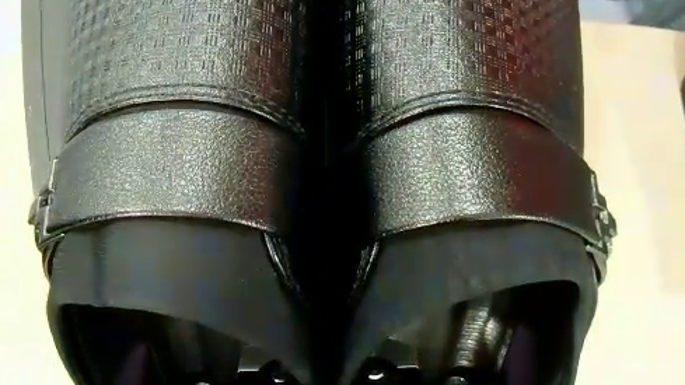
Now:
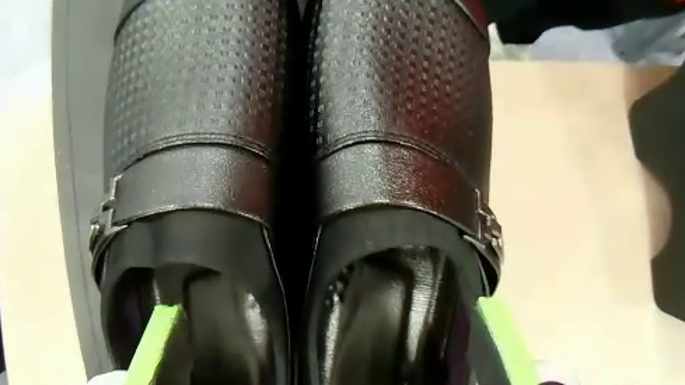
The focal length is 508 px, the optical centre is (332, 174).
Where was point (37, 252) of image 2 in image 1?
[14, 231]
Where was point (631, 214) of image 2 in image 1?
[682, 197]
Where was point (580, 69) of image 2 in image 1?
[631, 34]
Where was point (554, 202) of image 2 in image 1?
[604, 180]
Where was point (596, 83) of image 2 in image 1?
[647, 50]
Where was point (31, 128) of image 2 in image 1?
[9, 88]
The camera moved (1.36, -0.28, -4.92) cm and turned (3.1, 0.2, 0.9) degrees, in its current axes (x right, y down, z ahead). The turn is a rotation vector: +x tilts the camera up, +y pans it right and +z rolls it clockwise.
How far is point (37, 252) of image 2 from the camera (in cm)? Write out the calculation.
In image 1: (14, 231)
Lens distortion: too large to triangulate
Depth by eye: about 31.1 cm
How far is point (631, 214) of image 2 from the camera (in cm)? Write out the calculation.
In image 1: (682, 197)
Lens distortion: too large to triangulate
Depth by eye: about 34.6 cm
